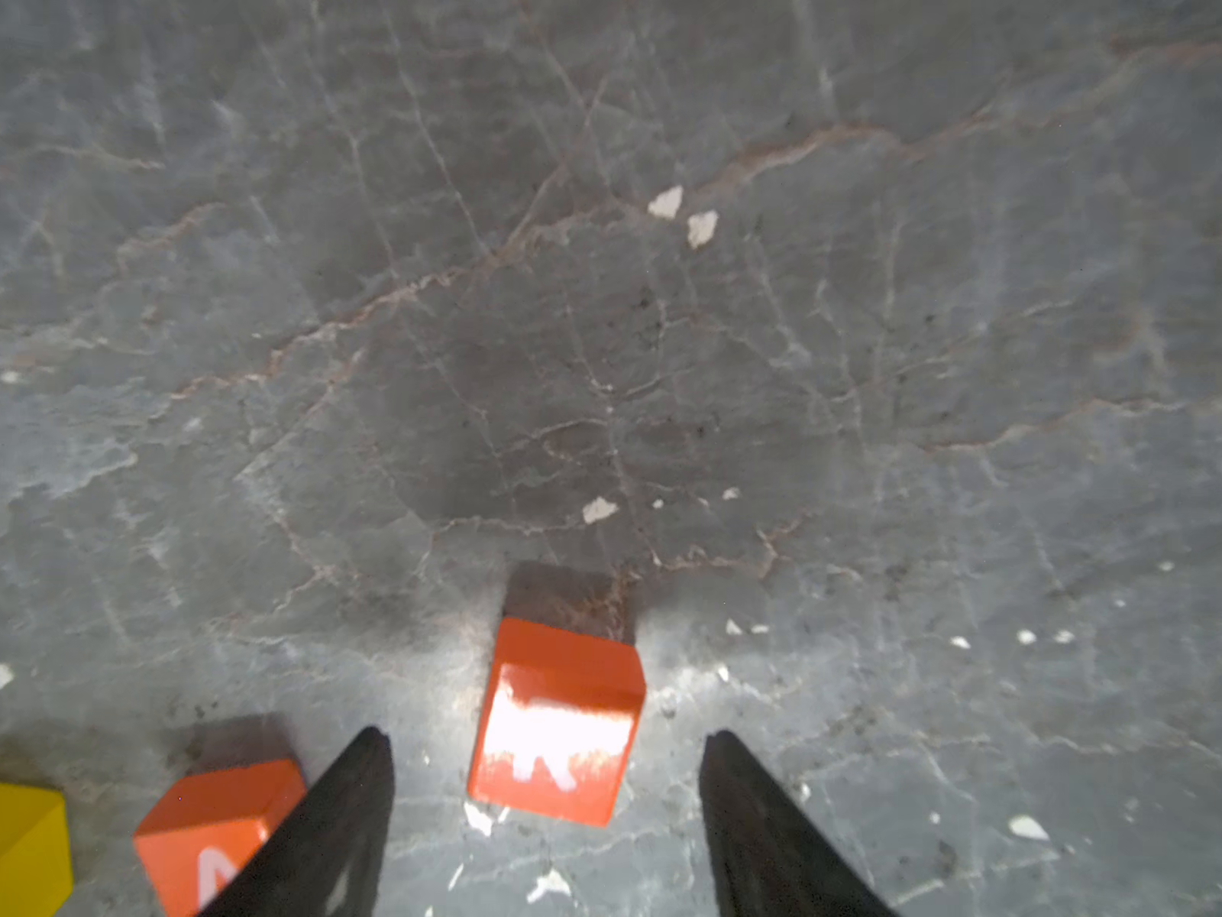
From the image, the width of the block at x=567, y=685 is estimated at 28 millimeters.
